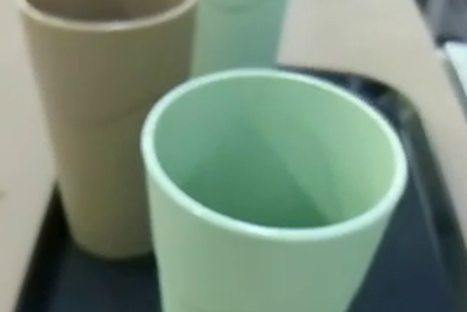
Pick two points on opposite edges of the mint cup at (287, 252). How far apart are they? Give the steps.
True size ≈ 7.6 cm
Edge pixels: (159, 268), (379, 242)
Apparent size = √((379 − 159)² + (268 − 242)²) = 222 px
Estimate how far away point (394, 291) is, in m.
0.365
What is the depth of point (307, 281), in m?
0.194
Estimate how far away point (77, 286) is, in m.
0.363
